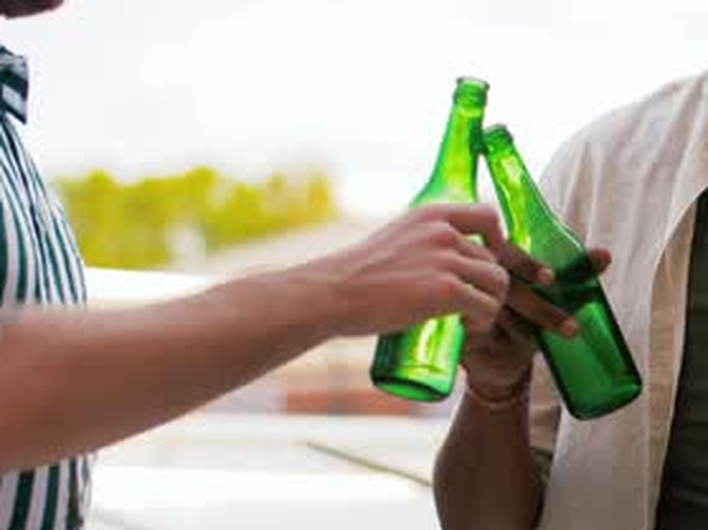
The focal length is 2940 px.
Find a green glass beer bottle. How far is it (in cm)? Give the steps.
Position in the image: (440, 336)
Edges: (412, 399), (473, 79)
Span in the image = sqrt((473 - 412)^2 + (399 - 79)^2) = 326 px
Actual span: about 23.0 cm
Distance = focal length * actual span / span in the image = 2940 * 23.0 / 326 = 207.4 cm
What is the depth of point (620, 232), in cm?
220.7
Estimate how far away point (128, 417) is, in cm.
171.6
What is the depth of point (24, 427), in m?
1.674
